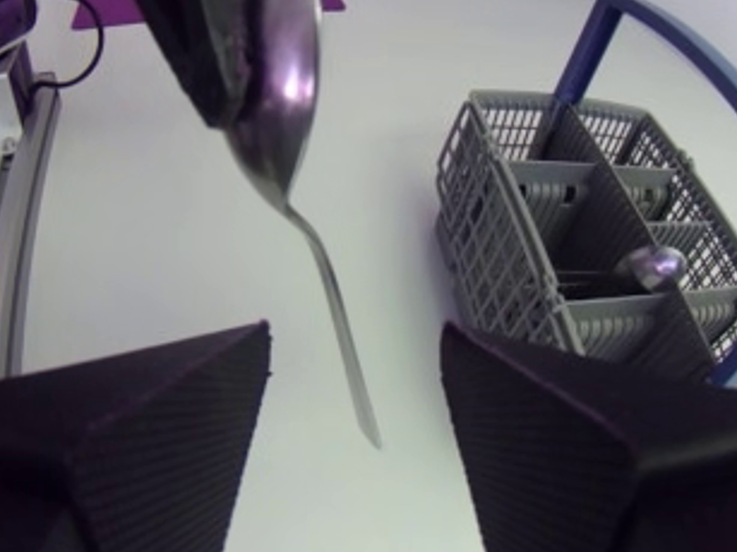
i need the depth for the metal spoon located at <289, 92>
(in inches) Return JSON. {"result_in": 2.6}
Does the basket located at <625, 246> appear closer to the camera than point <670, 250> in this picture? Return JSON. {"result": false}
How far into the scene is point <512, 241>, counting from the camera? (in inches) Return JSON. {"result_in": 11.3}
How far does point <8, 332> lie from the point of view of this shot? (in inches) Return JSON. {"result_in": 10.7}
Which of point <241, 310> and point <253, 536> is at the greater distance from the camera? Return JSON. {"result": "point <241, 310>"}
